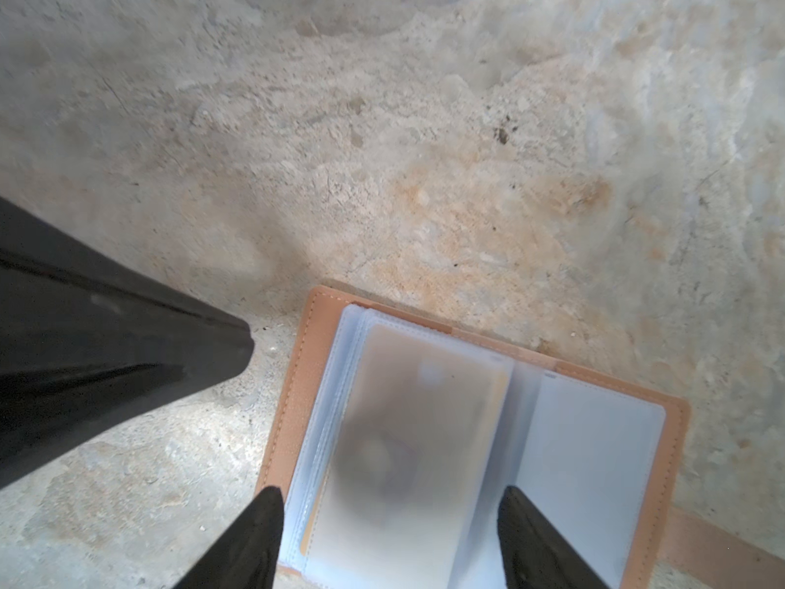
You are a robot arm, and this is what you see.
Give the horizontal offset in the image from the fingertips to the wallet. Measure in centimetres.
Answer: 1.7 cm to the right
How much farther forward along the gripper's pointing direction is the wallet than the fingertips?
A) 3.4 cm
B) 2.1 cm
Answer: A
